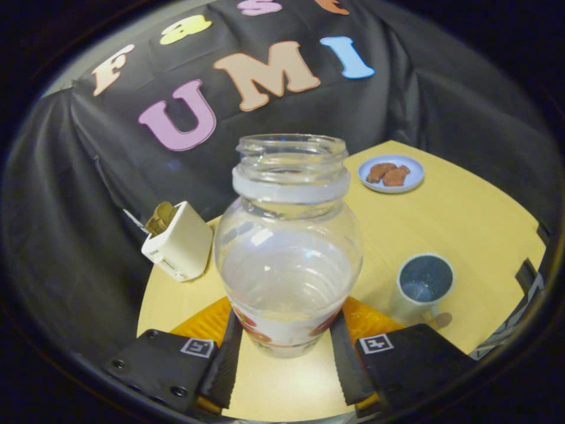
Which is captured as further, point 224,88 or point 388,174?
point 224,88

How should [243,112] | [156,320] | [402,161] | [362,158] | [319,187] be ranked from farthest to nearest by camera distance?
1. [362,158]
2. [243,112]
3. [402,161]
4. [156,320]
5. [319,187]

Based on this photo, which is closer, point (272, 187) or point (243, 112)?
point (272, 187)

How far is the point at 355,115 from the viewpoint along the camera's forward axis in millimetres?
679

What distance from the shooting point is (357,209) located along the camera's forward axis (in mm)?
457

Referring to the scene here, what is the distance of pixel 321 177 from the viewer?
0.064m

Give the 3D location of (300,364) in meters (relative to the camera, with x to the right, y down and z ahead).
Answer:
(0.025, 0.263, 0.201)

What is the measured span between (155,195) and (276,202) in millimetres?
865

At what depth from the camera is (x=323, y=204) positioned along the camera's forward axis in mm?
68

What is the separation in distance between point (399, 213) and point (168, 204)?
0.601m

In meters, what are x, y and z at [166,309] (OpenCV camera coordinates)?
(-0.316, 0.294, 0.383)

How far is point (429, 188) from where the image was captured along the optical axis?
0.412 m

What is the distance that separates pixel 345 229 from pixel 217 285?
1.388ft

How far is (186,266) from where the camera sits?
40.8cm

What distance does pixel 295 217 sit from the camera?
6.9cm

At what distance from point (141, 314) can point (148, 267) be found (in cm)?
38.1

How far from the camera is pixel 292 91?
0.598 meters

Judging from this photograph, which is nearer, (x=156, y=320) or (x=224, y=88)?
(x=156, y=320)

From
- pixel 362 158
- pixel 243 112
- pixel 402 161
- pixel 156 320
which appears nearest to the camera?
pixel 156 320

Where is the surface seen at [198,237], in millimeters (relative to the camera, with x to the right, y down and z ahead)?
(-230, 76, 489)

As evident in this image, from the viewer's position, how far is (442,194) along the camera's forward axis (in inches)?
14.76

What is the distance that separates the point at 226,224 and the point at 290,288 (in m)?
0.040

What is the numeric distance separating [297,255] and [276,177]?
0.108 feet
